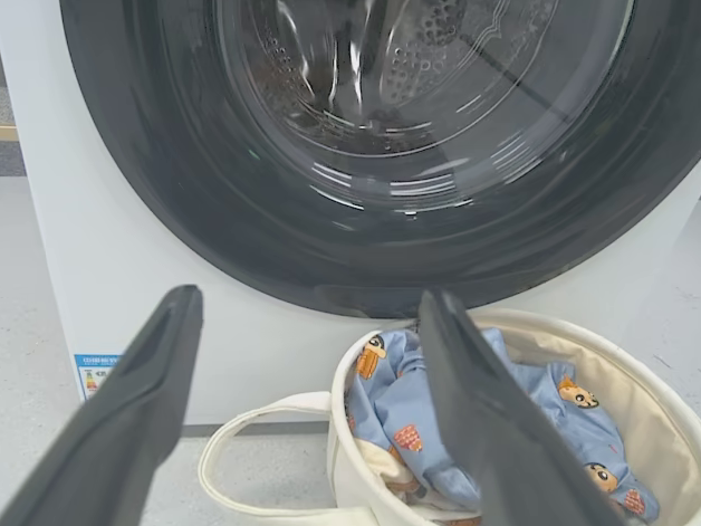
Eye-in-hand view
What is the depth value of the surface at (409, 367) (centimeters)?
Its depth is about 49.2 centimeters.
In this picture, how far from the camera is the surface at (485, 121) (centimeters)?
That's 49.6 centimeters.
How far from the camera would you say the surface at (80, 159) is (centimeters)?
That's 42.9 centimeters.
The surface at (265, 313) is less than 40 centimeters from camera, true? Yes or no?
No
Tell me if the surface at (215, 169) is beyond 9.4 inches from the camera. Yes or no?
Yes
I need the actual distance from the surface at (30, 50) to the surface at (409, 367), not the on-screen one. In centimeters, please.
My estimate is 38.8 centimeters.
